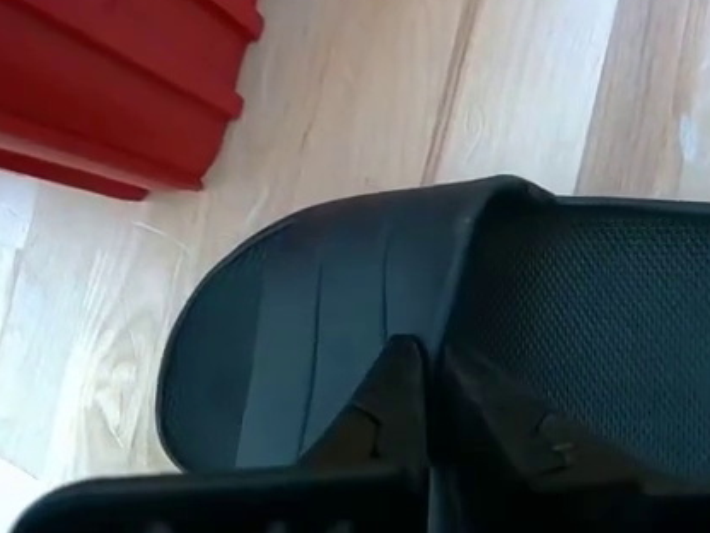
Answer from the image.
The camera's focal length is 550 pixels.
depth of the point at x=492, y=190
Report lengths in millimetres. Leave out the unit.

129

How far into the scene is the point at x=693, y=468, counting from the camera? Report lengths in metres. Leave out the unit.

0.127

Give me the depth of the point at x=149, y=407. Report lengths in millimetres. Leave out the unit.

219

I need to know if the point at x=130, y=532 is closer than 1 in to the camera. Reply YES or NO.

NO

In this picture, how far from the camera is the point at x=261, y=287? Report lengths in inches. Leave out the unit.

6.7

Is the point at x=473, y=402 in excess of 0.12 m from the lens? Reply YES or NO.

NO

